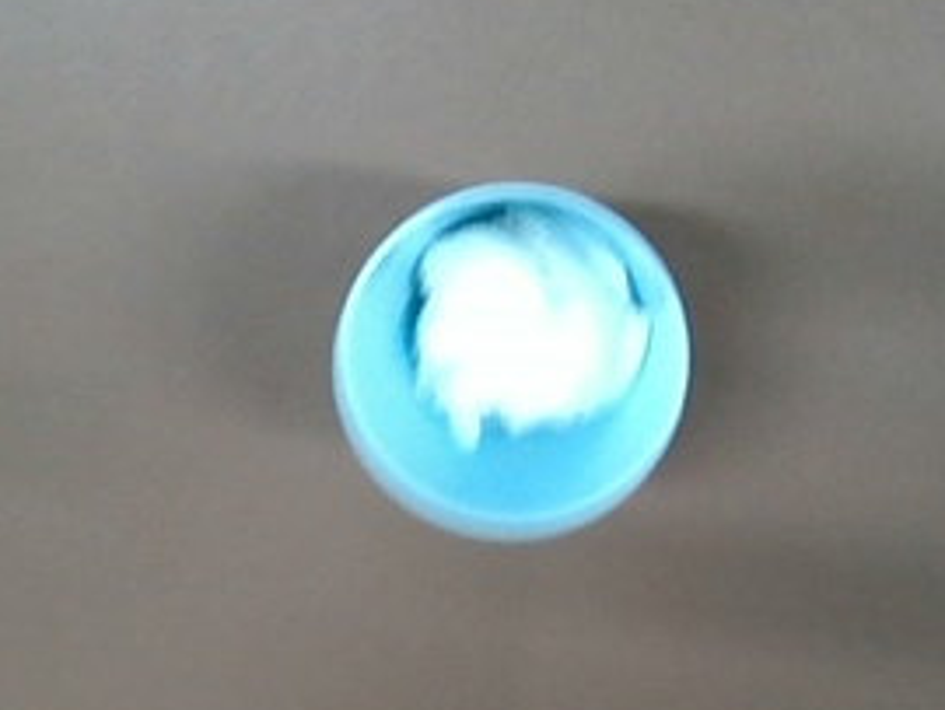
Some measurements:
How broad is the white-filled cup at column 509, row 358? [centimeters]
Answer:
8.2 cm.
